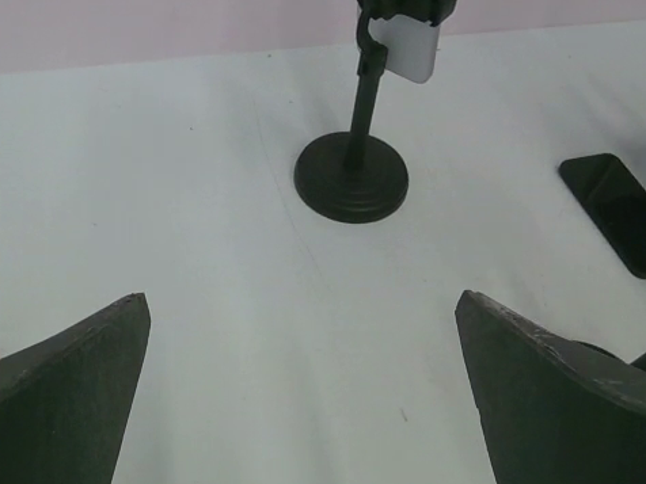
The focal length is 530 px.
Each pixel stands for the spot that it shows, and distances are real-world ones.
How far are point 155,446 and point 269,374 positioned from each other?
9.4cm

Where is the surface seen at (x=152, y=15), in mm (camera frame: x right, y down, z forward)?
(-188, -250, 570)

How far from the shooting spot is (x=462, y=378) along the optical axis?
16.39 inches

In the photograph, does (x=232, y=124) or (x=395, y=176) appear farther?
(x=232, y=124)

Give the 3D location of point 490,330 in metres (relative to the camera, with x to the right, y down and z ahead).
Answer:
(0.038, 0.020, 0.123)

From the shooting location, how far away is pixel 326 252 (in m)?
0.475

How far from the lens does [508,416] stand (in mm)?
113

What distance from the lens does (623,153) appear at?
1.931ft

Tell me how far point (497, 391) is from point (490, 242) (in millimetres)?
399

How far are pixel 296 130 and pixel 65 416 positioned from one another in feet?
1.616

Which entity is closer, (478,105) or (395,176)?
(395,176)

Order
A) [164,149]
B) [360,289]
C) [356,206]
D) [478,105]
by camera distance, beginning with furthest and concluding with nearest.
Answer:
[478,105] > [164,149] > [356,206] > [360,289]

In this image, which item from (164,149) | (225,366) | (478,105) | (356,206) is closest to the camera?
(225,366)

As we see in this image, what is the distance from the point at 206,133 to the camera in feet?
1.802

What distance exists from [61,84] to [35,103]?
0.125ft

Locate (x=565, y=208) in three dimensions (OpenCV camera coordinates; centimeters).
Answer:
(24.1, -3.4, 53.2)

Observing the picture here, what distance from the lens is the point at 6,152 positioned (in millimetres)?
509

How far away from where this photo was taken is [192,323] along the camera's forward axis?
1.384ft

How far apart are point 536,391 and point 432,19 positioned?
32.3 cm

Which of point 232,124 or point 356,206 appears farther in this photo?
point 232,124

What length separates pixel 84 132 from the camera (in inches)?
21.07

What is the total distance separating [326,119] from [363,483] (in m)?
0.368

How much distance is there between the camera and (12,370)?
0.088 metres
